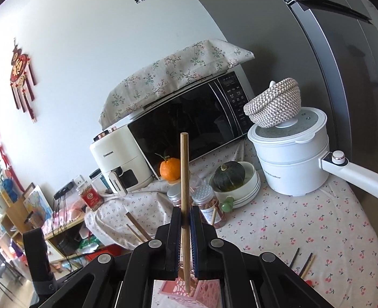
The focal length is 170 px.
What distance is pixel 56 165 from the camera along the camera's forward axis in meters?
0.907

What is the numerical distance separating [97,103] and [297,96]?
96.5 cm

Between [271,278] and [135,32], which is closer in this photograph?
[271,278]

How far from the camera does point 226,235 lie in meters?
0.384

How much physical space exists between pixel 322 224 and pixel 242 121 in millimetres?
445

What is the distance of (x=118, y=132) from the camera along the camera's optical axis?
655mm

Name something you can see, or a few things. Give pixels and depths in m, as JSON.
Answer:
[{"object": "holder", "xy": [201, 293], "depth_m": 0.196}]

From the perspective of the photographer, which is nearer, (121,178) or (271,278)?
(271,278)

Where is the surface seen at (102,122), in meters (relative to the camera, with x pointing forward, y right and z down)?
(0.502, -0.291, -0.113)

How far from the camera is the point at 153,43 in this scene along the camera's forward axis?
77.1 centimetres

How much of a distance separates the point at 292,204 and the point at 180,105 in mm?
472

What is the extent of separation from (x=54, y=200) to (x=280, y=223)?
1.365 m

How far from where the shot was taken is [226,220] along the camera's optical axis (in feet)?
1.435

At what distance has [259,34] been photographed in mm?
488

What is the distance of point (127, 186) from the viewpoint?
696 mm

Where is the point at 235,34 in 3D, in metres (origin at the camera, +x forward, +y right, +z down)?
(0.645, 0.229, -0.595)

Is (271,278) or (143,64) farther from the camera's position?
(143,64)

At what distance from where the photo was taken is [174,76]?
52.2cm
